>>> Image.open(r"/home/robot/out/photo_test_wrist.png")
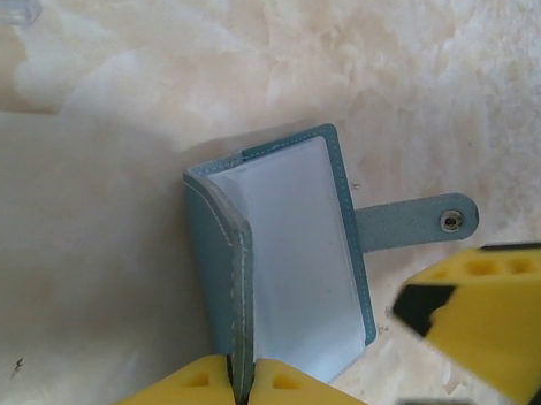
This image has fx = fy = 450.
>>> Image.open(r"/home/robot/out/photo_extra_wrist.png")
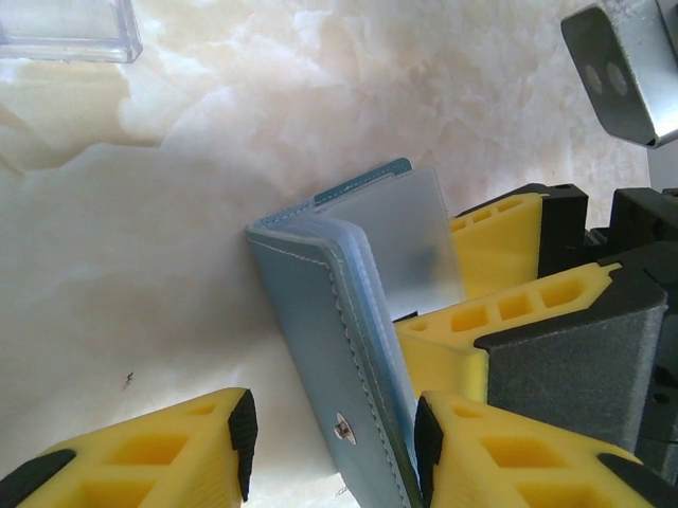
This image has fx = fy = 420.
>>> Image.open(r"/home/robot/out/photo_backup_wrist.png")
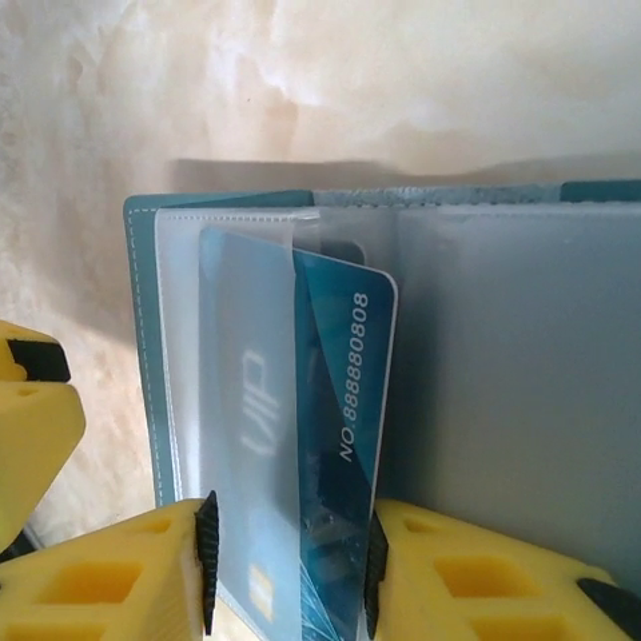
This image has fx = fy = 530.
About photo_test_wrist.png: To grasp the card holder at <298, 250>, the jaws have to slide right.
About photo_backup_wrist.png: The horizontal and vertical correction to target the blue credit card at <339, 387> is 0.8 cm to the right and 2.6 cm up.
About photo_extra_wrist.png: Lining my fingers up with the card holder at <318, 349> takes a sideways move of 0.5 cm to the left.
